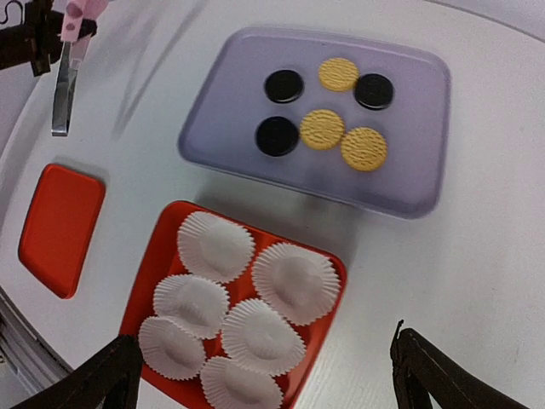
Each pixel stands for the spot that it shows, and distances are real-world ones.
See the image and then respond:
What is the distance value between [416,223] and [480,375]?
0.590 feet

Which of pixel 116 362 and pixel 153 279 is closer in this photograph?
pixel 116 362

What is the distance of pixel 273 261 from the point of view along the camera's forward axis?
26.8cm

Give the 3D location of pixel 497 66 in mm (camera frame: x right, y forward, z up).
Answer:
(312, 276, 187)

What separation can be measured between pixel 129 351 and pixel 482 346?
0.310 metres

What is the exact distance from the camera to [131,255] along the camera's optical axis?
13.18 inches

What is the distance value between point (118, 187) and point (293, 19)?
1.129ft

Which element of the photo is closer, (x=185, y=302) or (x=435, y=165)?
(x=435, y=165)

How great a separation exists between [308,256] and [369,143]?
5.13 inches

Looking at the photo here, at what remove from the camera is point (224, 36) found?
389mm

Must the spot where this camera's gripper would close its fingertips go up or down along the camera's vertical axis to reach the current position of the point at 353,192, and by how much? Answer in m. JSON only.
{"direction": "up", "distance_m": 0.064}

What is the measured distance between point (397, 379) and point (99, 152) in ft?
1.492

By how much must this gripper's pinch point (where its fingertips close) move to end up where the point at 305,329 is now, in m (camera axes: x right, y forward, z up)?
(0.037, 0.161, -0.063)

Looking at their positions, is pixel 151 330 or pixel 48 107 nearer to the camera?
pixel 151 330

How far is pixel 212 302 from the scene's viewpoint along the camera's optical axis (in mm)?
282

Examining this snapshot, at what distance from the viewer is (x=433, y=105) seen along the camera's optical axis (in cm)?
28.5

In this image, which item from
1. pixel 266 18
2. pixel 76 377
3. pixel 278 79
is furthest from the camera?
pixel 266 18

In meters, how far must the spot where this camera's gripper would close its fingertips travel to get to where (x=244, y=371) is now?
0.191

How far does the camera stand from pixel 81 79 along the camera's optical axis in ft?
1.524

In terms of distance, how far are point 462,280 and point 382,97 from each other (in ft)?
0.696

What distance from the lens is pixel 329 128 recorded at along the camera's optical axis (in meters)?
0.297

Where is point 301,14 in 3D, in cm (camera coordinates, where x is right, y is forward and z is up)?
(5.3, 36.6, 28.1)

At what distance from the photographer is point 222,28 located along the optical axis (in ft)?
1.295

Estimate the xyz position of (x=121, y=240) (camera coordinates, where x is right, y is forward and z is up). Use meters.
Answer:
(-0.186, 0.344, -0.046)

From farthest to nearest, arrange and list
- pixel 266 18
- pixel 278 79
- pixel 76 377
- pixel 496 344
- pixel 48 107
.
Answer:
pixel 48 107 > pixel 266 18 > pixel 278 79 > pixel 496 344 > pixel 76 377

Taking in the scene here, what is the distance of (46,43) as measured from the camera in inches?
10.15

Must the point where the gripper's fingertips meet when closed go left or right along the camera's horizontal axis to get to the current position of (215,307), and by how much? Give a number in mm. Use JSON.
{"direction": "left", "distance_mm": 50}
